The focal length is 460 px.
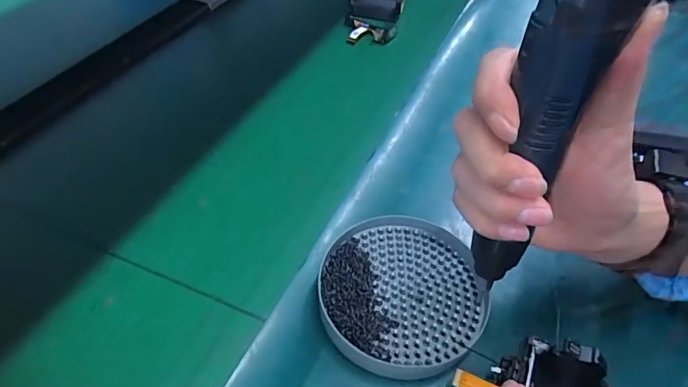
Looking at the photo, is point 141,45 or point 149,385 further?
point 141,45

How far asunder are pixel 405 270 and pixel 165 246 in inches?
7.13

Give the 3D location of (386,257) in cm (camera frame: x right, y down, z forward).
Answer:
(3.1, 4.6, 33.0)

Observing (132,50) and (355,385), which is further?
(132,50)

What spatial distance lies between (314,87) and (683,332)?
15.14 inches

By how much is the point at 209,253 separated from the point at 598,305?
290 millimetres

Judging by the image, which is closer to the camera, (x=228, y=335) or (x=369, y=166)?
(x=228, y=335)

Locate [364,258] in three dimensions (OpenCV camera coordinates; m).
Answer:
(0.015, 0.047, 0.327)

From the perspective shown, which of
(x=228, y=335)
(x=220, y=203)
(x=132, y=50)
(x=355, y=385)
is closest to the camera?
(x=355, y=385)

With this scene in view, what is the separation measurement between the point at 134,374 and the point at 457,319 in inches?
8.19

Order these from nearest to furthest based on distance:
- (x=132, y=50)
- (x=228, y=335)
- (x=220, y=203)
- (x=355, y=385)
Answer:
(x=355, y=385), (x=228, y=335), (x=220, y=203), (x=132, y=50)

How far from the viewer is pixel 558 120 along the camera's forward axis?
20.3 centimetres

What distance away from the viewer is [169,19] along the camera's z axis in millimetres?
562

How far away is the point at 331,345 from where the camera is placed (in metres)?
0.29

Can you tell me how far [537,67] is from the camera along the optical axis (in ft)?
0.63

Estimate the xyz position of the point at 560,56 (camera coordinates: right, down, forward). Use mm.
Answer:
(89, -57, 188)

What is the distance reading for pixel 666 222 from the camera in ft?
0.83

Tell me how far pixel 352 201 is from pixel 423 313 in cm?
11.5

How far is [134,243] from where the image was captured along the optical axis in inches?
14.01

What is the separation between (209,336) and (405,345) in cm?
13.0

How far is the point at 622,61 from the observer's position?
0.610ft

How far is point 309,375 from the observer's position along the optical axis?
0.920 feet

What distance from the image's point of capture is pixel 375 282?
0.31m
